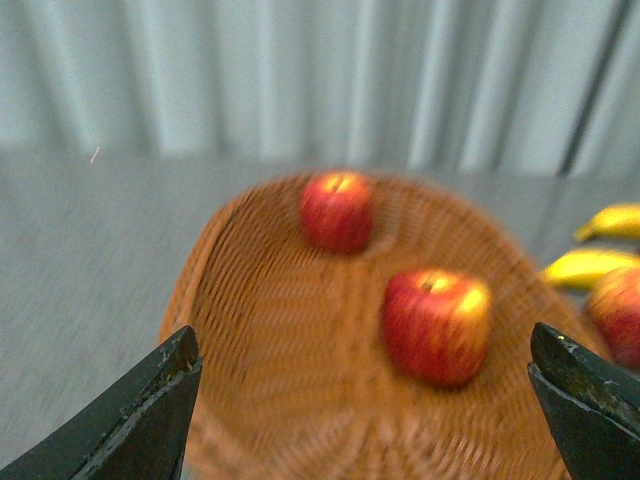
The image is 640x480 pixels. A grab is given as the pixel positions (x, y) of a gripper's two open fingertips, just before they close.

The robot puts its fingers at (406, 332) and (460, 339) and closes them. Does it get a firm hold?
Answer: No

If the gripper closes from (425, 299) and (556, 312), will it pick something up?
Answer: No

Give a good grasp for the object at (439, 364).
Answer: [[365, 307], [508, 346]]

